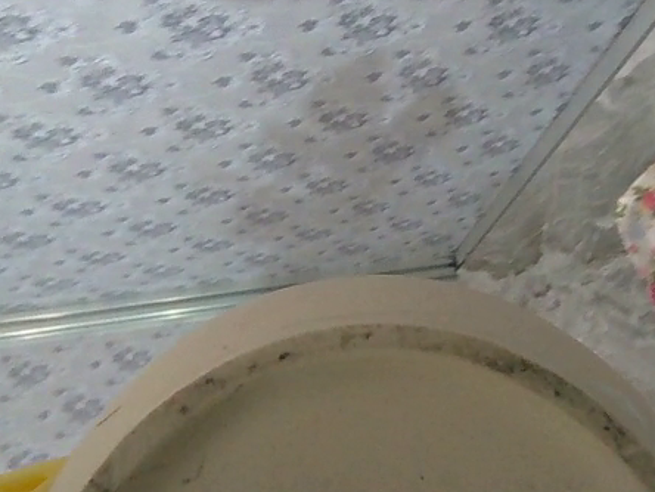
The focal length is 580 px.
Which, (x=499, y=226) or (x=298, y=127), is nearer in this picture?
(x=298, y=127)

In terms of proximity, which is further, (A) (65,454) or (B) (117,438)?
(A) (65,454)

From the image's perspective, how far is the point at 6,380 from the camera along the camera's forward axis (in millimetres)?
778

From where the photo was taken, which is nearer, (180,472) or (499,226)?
(180,472)

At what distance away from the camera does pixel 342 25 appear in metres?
0.454

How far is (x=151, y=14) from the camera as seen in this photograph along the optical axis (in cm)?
41.6

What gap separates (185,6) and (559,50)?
1.090 feet

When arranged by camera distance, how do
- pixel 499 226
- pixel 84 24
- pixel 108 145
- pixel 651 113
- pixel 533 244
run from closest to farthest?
pixel 84 24, pixel 651 113, pixel 108 145, pixel 533 244, pixel 499 226

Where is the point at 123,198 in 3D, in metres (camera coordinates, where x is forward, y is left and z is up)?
(0.607, 0.208, 0.048)

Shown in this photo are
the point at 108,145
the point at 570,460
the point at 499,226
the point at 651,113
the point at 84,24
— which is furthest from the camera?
the point at 499,226

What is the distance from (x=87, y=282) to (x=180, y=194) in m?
0.230

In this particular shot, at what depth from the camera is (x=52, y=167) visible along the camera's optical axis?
54.3 centimetres

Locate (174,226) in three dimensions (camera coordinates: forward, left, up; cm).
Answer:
(67.8, 17.4, 2.2)

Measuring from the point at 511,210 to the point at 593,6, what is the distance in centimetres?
27.5

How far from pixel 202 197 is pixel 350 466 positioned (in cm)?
58.6

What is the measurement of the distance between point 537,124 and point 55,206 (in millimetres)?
513

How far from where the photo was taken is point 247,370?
6.8 cm

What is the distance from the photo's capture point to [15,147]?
51.0 centimetres

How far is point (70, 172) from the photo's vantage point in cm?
55.4

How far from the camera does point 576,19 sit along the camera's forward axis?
489 mm

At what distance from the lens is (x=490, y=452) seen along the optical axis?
2.72 inches

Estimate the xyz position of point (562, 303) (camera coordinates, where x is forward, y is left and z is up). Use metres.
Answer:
(0.614, -0.259, -0.063)

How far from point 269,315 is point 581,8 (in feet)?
1.666
